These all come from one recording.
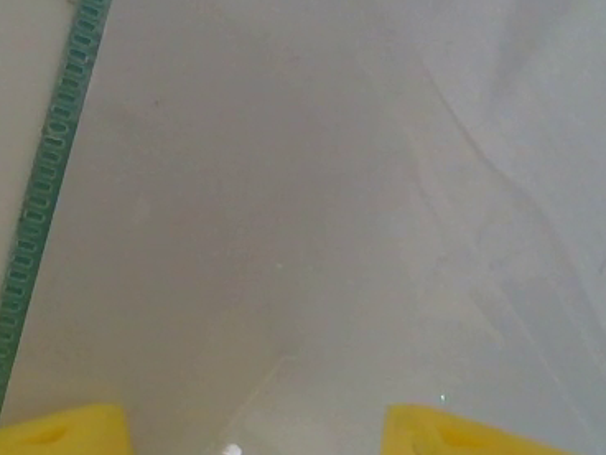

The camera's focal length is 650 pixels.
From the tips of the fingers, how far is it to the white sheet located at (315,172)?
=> roughly 4.2 cm
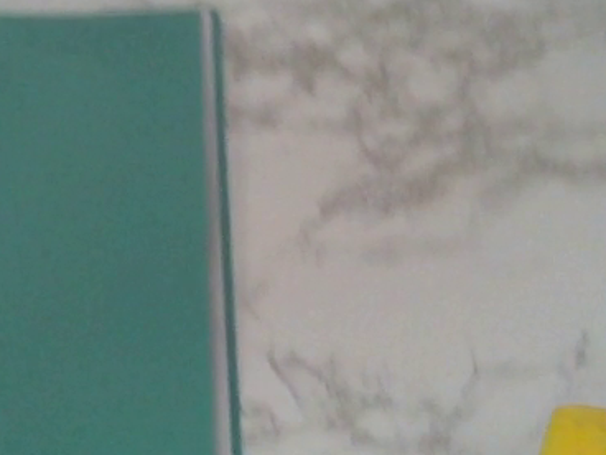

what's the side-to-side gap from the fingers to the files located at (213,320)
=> left: 2.0 cm
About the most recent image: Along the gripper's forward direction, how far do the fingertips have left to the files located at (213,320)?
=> roughly 17.4 cm
